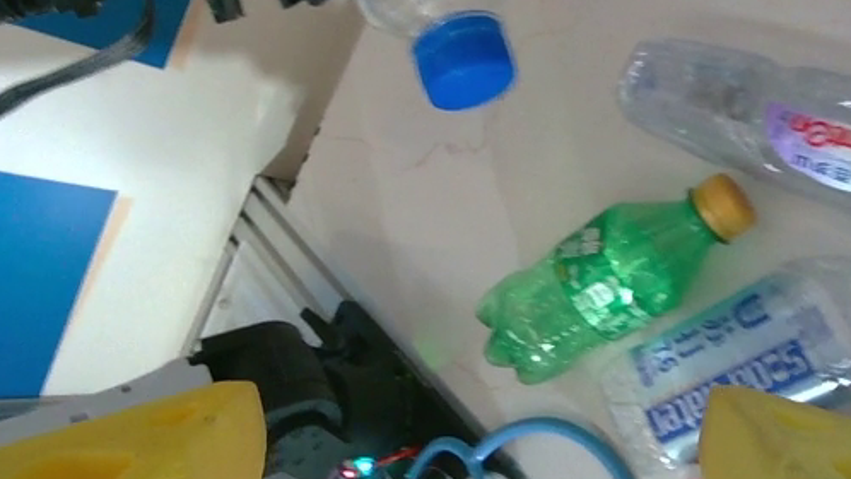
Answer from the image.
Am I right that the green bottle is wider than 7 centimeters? No
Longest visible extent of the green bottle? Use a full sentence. The maximum extent of the green bottle is roughly 16.1 centimeters.
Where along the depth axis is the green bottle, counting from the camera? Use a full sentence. Looking through the camera, the green bottle is about 32.5 centimeters away.
